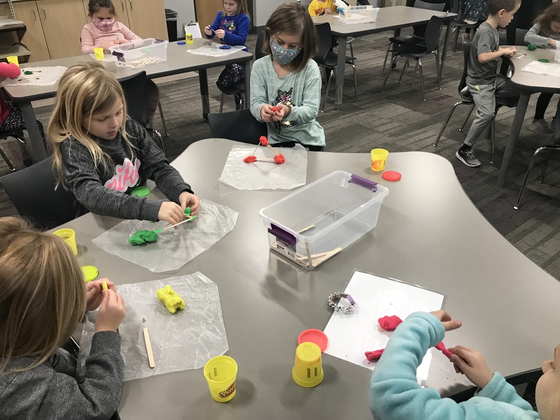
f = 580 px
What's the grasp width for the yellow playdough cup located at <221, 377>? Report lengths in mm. 56 mm
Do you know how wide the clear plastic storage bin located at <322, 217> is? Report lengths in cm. 19.1 cm
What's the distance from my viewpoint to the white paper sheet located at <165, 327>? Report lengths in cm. 121.0 cm
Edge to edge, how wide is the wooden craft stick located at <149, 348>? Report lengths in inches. 0.4 in
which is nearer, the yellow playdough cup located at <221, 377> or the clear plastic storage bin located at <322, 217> the yellow playdough cup
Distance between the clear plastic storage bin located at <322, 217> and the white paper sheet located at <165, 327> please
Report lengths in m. 0.561 m
